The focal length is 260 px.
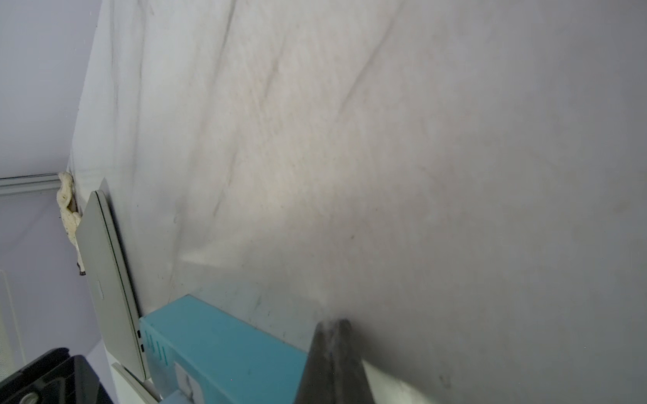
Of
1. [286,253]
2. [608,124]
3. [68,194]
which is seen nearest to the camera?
[608,124]

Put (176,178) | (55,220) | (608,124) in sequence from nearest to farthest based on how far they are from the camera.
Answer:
1. (608,124)
2. (176,178)
3. (55,220)

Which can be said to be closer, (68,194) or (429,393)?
(429,393)

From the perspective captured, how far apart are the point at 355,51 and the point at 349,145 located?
0.083 feet

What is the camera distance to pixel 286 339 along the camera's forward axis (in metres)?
0.126

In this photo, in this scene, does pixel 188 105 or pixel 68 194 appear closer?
pixel 188 105

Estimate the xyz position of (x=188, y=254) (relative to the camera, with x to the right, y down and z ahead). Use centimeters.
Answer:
(-9.4, 3.4, 18.7)

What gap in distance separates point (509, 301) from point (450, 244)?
17 mm

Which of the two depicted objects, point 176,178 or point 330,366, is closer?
point 330,366

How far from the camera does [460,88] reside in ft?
0.190

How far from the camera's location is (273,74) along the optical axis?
96 mm

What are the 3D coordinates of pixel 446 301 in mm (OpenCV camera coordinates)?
(34, 25, 72)

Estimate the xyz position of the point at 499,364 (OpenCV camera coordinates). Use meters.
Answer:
(0.044, 0.038, 0.066)

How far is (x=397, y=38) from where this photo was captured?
0.064 m

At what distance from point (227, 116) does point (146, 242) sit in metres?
0.191

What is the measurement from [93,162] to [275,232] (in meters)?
0.377

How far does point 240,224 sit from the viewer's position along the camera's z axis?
13.3 cm

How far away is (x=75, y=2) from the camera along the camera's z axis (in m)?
0.234

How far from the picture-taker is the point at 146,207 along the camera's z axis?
230mm

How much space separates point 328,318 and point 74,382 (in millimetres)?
159

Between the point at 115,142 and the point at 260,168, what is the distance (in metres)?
0.236

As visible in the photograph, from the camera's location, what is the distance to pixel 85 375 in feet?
0.534

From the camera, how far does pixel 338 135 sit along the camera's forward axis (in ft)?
0.271
